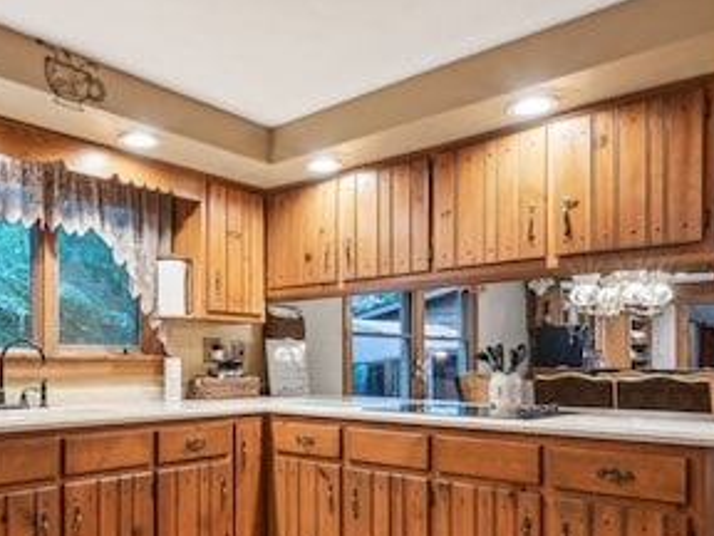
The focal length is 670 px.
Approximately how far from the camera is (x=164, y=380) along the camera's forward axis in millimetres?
3615

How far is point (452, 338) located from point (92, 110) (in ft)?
13.4

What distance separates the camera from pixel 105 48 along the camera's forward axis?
280cm

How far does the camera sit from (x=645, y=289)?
20.8 feet

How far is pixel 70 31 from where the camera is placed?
2.65 metres

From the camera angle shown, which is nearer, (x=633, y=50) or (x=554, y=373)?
(x=633, y=50)

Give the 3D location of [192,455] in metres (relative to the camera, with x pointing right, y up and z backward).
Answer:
(-0.77, -0.87, -2.96)

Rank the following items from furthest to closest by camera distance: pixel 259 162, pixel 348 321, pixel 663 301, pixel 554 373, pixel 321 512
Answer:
1. pixel 663 301
2. pixel 554 373
3. pixel 348 321
4. pixel 259 162
5. pixel 321 512

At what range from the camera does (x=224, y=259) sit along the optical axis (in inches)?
153

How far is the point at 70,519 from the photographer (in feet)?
7.98

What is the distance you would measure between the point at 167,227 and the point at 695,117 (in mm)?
2538

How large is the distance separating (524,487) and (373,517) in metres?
0.74

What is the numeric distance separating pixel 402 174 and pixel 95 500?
87.6 inches

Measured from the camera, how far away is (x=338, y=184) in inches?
155

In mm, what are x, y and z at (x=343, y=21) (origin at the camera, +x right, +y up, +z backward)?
(-77, 908, -2711)

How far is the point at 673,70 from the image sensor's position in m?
2.78

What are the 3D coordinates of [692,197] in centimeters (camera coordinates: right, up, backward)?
(123, 24, -280)

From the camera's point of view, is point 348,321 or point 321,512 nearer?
point 321,512

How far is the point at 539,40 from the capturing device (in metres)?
2.87

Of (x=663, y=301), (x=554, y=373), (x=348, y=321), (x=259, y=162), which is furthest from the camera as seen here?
(x=663, y=301)

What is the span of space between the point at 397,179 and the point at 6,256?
6.65ft

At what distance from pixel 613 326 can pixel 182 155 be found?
6.65 m

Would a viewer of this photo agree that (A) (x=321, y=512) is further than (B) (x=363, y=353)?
No
